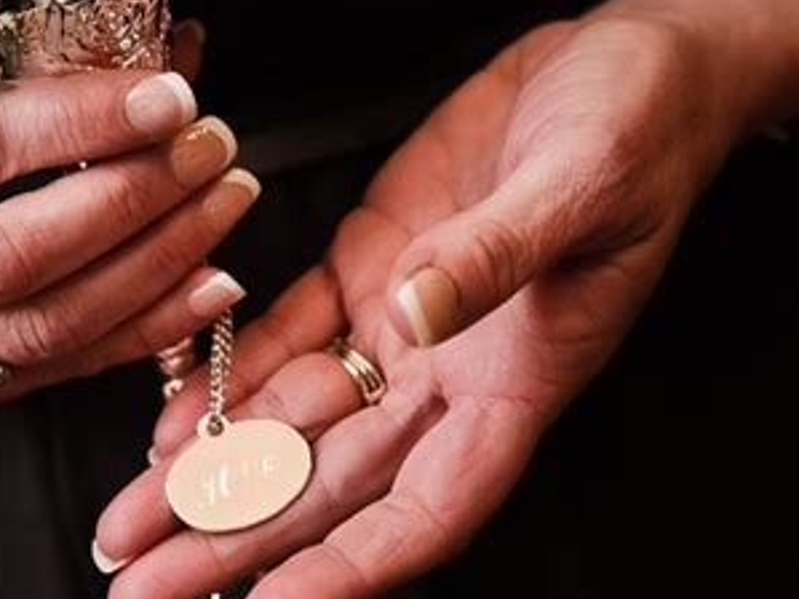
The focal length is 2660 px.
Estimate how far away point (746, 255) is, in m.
0.632
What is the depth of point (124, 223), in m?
0.526
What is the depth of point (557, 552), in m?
0.605
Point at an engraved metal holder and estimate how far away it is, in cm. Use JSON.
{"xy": [97, 33], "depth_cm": 52.4}
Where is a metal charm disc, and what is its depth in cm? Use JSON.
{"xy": [239, 474], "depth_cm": 53.7}
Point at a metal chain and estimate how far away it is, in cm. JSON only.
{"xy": [220, 370], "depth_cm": 56.2}
